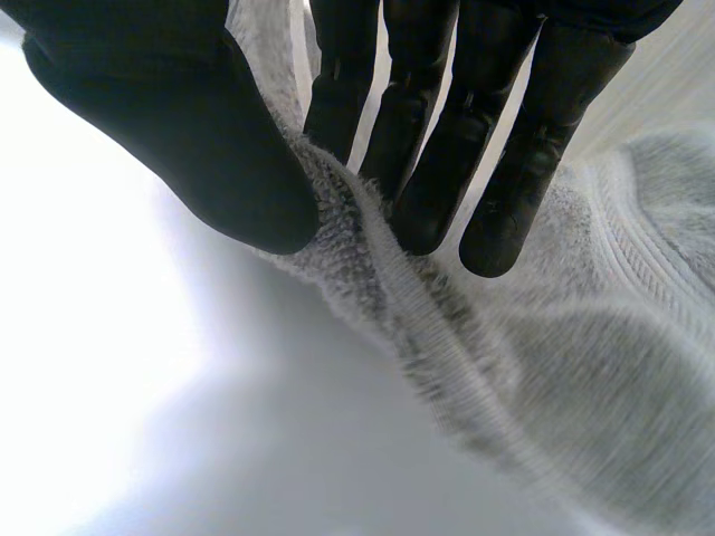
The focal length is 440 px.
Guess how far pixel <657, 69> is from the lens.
54.6 centimetres.
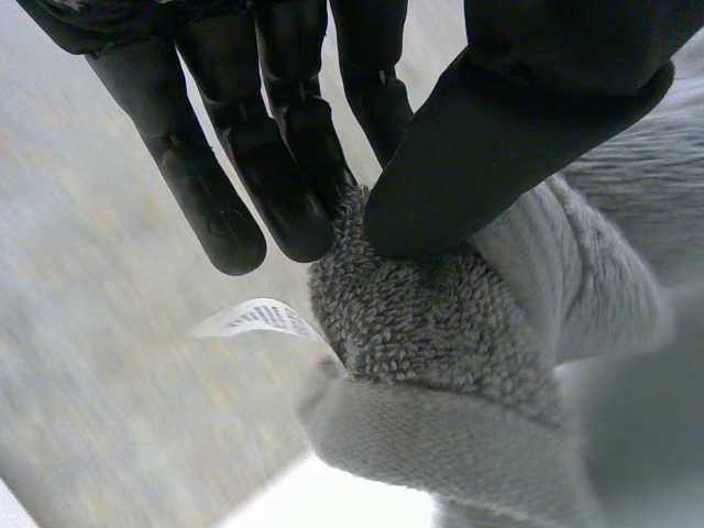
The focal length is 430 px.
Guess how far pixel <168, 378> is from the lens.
58.3 centimetres.
